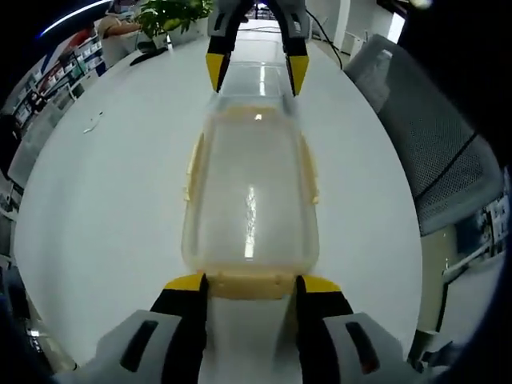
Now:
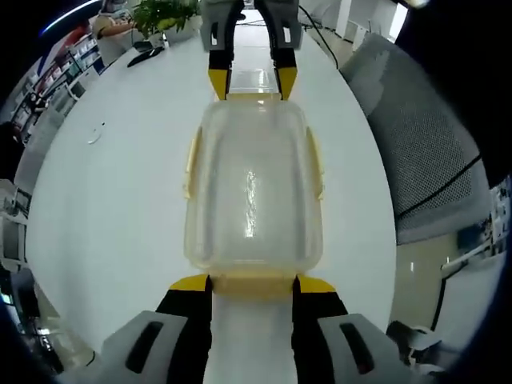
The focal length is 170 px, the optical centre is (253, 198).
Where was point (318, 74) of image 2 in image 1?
[324, 73]
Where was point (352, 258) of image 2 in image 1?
[381, 253]
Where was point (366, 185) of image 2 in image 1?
[384, 175]
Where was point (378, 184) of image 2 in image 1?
[396, 175]
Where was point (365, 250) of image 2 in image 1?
[392, 244]
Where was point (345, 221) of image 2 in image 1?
[370, 211]
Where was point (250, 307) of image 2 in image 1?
[267, 320]
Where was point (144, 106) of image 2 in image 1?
[145, 97]
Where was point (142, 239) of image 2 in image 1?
[130, 233]
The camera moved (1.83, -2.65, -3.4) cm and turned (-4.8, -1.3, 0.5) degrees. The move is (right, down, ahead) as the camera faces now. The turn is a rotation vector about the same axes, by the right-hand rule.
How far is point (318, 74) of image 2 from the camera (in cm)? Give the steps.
Same point in image 1: (324, 73)
Lens distortion: too large to triangulate
Depth by eye ≈ 29.1 cm
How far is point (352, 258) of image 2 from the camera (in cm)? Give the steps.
Same point in image 1: (381, 253)
Lens distortion: too large to triangulate
Depth by eye ≈ 16.6 cm
